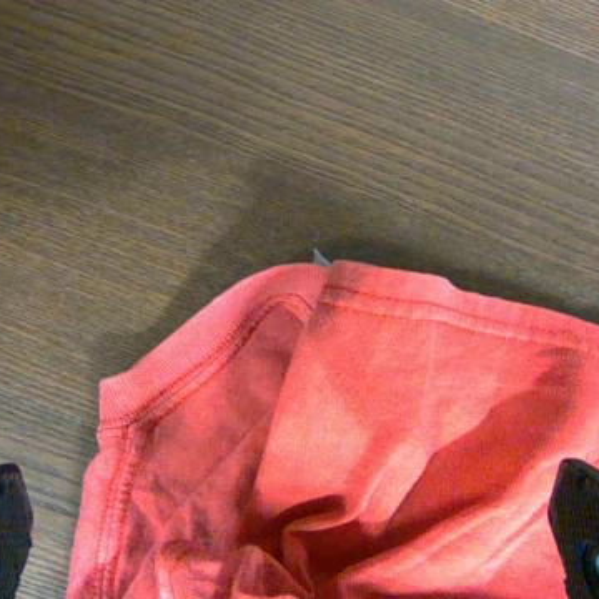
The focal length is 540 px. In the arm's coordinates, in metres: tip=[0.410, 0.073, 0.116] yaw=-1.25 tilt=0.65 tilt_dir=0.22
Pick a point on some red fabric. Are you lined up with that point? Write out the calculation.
Red fabric: at (343, 426)
Where the gripper would land if lowered straight down: (269, 447)
Offset right in the image ≈ 0.026 m
Offset up in the image ≈ 0.008 m
Image right, in the arm's axes = (cos(yaw), sin(yaw)) = (cos(-1.25), sin(-1.25)) = (0.315, -0.949)
Image up, in the arm's axes = (-sin(yaw), cos(yaw)) = (0.949, 0.315)
Move = offset right × image right + offset up × image up = 0.026 × (0.315, -0.949) + 0.008 × (0.949, 0.315) = (0.016, -0.022) m
New position = tip + move = (0.410, 0.073) + (0.016, -0.022) = (0.426, 0.051) m
Distance to move = √(0.016² + (-0.022)²) = 0.027 m
Lined up (within 0.02 m)? 0.027 ≥ 0.02, so no
